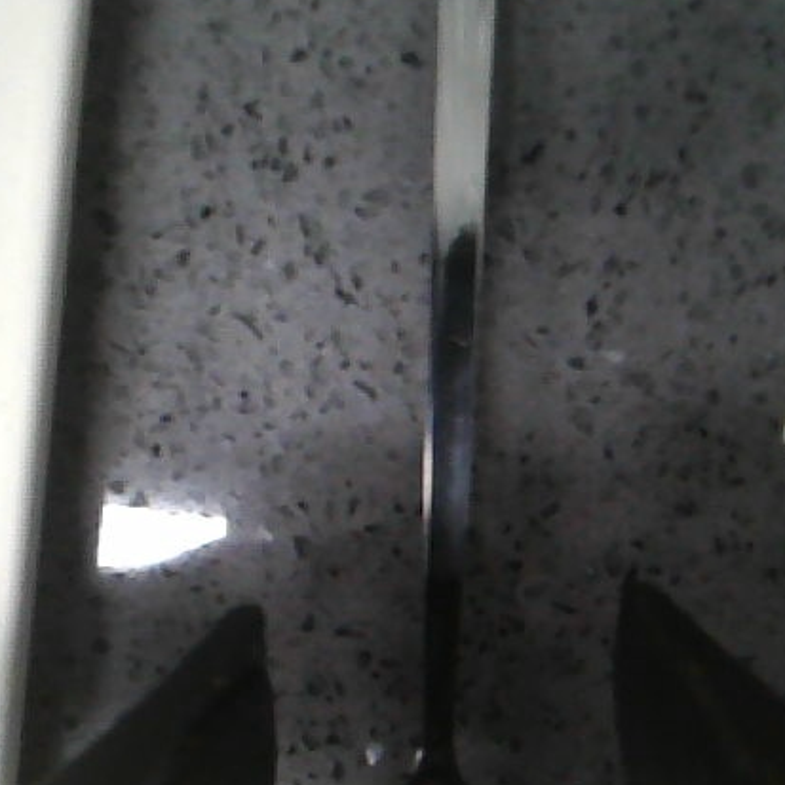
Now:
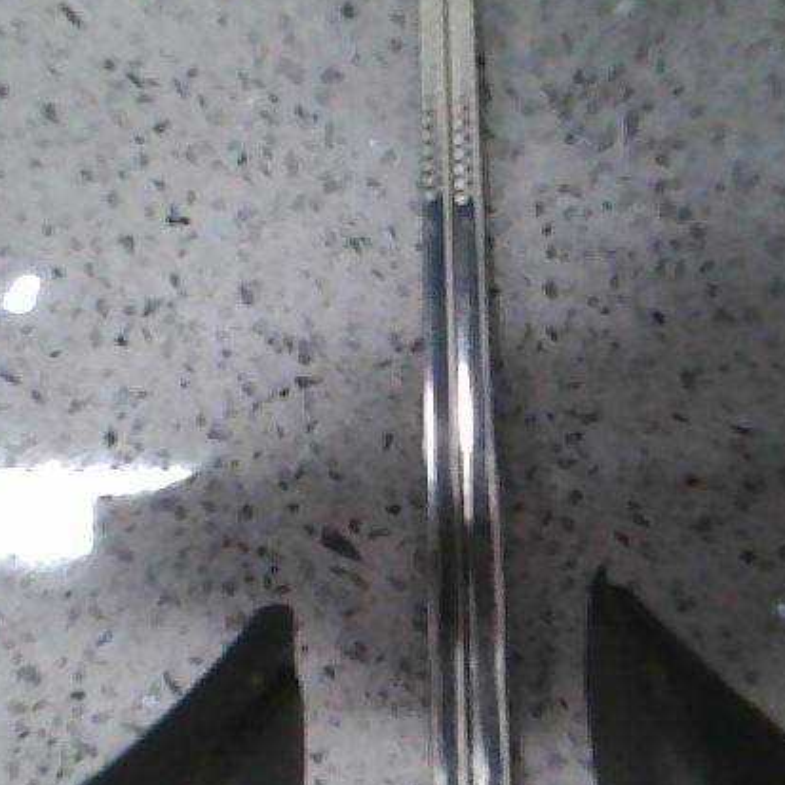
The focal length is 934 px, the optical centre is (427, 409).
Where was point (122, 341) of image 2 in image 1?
[630, 207]
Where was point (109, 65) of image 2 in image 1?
out of view
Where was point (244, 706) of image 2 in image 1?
on the gripper
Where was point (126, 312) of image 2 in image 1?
[639, 178]
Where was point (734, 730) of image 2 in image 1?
on the gripper
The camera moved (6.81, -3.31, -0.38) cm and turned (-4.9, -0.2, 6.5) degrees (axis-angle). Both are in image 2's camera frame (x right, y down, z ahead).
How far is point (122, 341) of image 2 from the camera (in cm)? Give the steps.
In image 1: (630, 207)
Lens distortion: small
Without the rotation = (630, 207) rotated by (4.9, 0.2, -6.5) degrees = (609, 99)
Parallax in x = 609 - 122 = 487 px
Pixels from centre = 609 - 427 = 182 px
Depth = (focal length × move right - pixels from centre × move ahead) / parallax = (934 × 6.81 - 182 × (-0.38)) / 487 = (6360.54 - (-69.16)) / 487 = 6429.7 / 487 = 13.2 cm
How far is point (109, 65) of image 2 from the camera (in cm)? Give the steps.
In image 1: out of view, so can't triangulate
Estimated depth ≈ 12.8 cm
